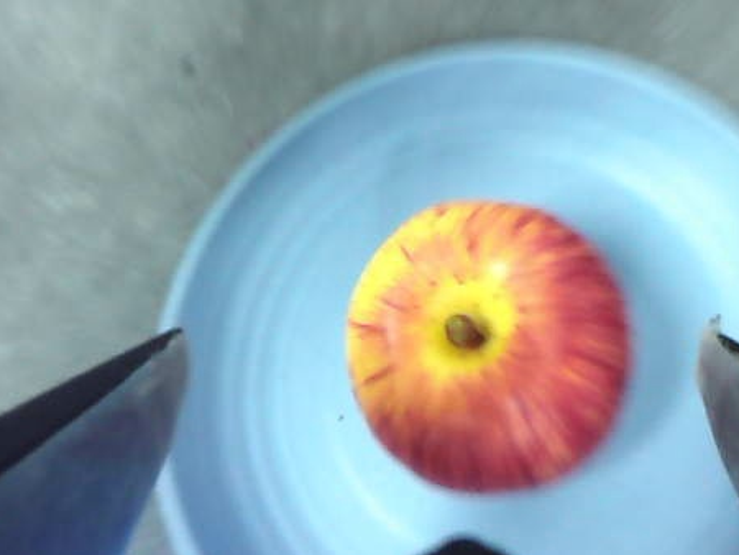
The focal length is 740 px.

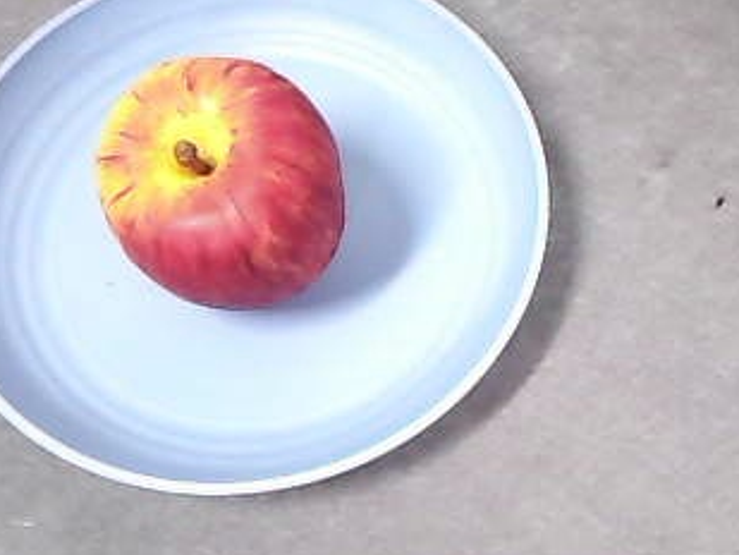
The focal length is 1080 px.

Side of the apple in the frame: left.
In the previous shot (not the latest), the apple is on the right.
